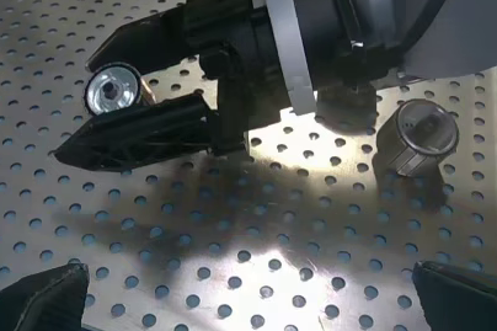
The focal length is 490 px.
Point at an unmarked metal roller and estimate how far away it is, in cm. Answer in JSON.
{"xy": [418, 135], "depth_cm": 25.5}
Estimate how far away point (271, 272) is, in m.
0.23
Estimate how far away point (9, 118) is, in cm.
30.0
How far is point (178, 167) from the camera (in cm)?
27.1
